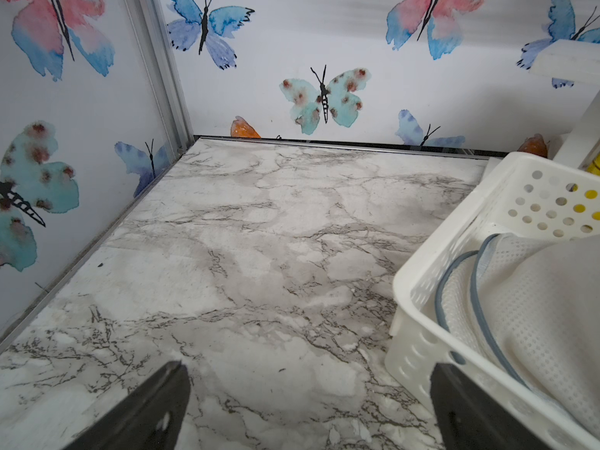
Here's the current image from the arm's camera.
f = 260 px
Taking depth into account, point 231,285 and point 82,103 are 308 millimeters apart.
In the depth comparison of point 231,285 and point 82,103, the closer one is point 231,285.
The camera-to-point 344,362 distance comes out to 189 millimeters.
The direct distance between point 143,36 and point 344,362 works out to 500 millimeters.
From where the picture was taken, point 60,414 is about 172 millimeters away.
